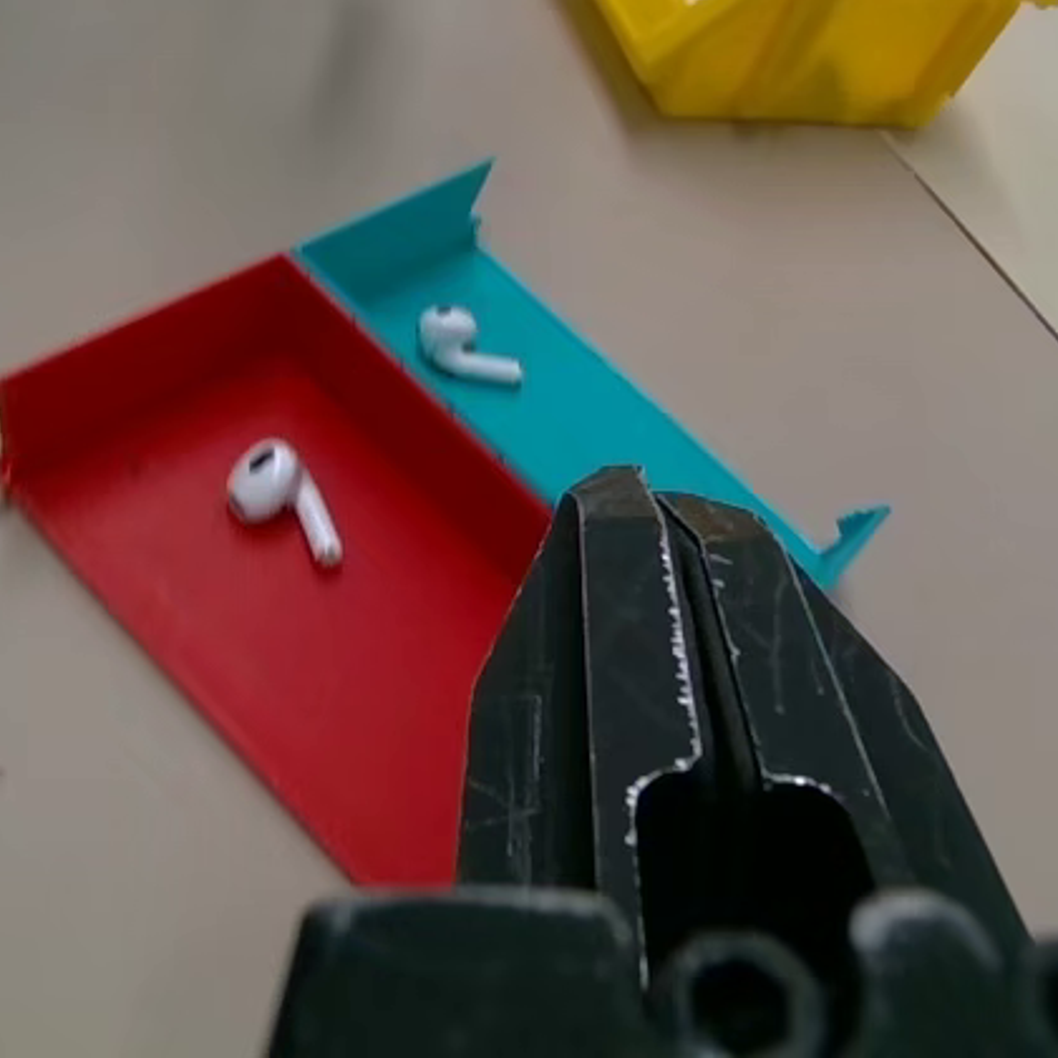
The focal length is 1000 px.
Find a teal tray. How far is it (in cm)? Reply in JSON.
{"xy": [578, 416], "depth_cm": 27.7}
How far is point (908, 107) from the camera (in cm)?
42.6
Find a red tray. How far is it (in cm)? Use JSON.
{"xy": [331, 673], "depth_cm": 21.2}
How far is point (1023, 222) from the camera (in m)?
0.43
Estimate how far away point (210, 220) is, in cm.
27.8
